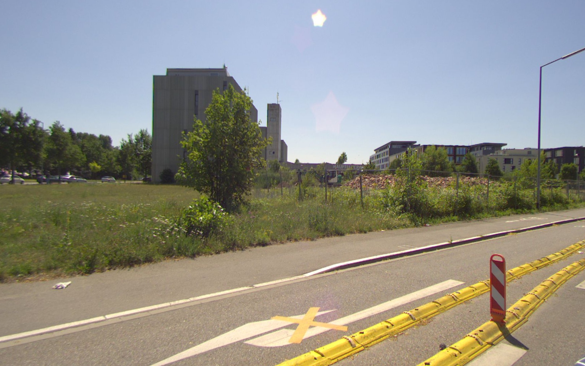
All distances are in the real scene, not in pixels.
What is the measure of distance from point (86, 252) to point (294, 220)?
534 cm

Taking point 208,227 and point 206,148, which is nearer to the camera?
point 208,227

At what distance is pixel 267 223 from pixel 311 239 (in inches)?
62.5

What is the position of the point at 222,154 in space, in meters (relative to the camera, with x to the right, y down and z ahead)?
(-3.25, -1.25, 16.69)

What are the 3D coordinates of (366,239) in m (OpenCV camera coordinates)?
(1.93, 1.41, 9.23)

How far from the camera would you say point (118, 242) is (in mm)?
6798

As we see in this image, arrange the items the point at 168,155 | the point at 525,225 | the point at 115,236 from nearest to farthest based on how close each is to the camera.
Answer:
1. the point at 115,236
2. the point at 525,225
3. the point at 168,155

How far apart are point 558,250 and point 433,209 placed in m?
5.73

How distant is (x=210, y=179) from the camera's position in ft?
49.7

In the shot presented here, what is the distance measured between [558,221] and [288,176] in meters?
53.0

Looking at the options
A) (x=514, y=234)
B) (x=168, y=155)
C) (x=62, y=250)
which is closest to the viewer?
(x=62, y=250)

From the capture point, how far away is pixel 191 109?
263ft

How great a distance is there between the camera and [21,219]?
986 cm

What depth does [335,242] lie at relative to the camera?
28.1ft

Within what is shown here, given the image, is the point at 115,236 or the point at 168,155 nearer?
the point at 115,236

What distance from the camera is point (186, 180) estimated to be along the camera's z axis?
1520 centimetres

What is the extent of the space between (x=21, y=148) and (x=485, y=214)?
5858 cm

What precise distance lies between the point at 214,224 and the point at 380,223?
5.65 metres

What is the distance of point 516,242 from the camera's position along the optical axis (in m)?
9.64

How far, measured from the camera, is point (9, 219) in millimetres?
9860

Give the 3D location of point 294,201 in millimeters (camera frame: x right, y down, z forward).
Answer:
(96, 958, 19805)

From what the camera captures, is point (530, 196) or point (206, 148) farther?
point (530, 196)

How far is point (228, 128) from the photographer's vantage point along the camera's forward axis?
16.2m
